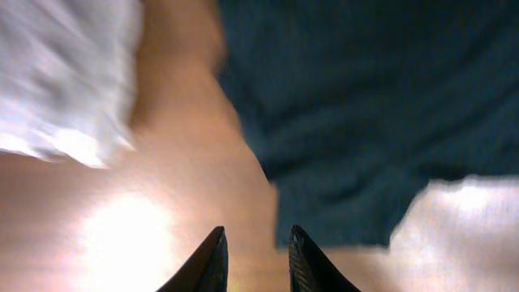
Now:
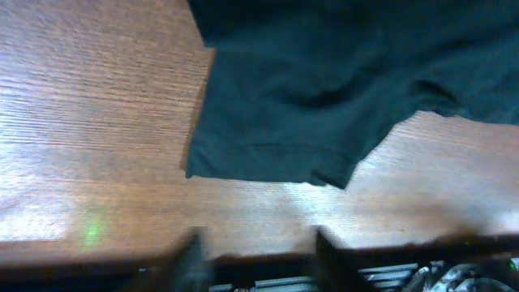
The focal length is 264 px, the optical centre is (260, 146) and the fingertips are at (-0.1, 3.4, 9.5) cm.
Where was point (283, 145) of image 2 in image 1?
[330, 224]
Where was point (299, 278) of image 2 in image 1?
out of view
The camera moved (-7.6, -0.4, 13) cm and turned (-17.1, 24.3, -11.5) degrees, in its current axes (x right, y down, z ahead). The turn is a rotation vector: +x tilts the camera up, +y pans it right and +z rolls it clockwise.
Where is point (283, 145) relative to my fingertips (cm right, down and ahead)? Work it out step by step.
In image 1: (330, 224)
Lens distortion: small
Without the rotation = (330, 224) rotated by (17.1, -24.3, 11.5) degrees = (207, 143)
Shift in x = 207 - 283 = -76 px
Pixels from centre = 207 - 260 = -53 px
Depth = (focal length * move right - pixels from centre * move ahead) / shift = (264 * (-7.6) - (-53) * 13) / (-76) = (-2006.4 - (-689)) / (-76) = -1317.4 / (-76) = 17.3 cm
Right of the camera = (x - centre x) * depth / focal length = (283 - 260) * 17.3 / 264 = 1.5 cm
Down from the camera = (y - centre y) * depth / focal length = (145 - 146) * 17.3 / 264 = -0.1 cm
From the fingertips = (right, down, depth) - fingertips = (1.5, -0.1, 17.3) - (-0.1, 3.4, 9.5) = (1.6, -3.5, 7.8) cm
Between the fingers? no
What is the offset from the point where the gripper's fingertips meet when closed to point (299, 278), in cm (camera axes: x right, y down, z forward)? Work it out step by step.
In image 1: out of view, so can't triangulate
Depth by eye ≈ 25.6 cm
Right of the camera = (x - centre x) * depth / focal length = (299 - 260) * 25.6 / 264 = 3.8 cm
Down from the camera = (y - centre y) * depth / focal length = (278 - 146) * 25.6 / 264 = 12.8 cm
From the fingertips = (right, down, depth) - fingertips = (3.8, 12.8, 25.6) - (-0.1, 3.4, 9.5) = (3.9, 9.4, 16.1) cm
Between the fingers? no
